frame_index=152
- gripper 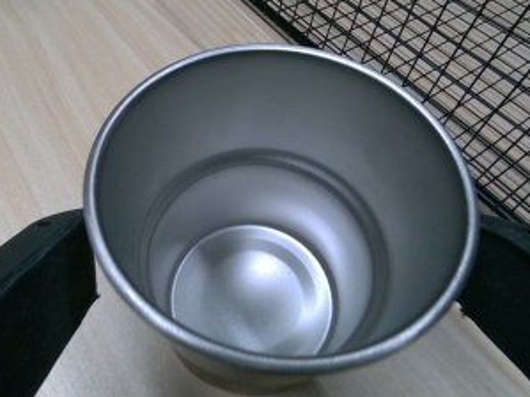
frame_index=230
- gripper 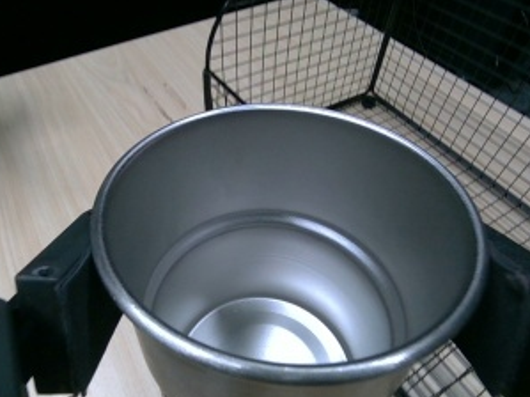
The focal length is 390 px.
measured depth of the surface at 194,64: 18.9 inches
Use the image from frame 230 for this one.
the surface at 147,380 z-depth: 9.6 inches
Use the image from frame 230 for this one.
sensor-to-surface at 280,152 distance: 4.0 inches
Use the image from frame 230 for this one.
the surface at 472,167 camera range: 15.0 inches
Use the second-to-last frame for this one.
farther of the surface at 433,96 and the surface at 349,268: the surface at 433,96
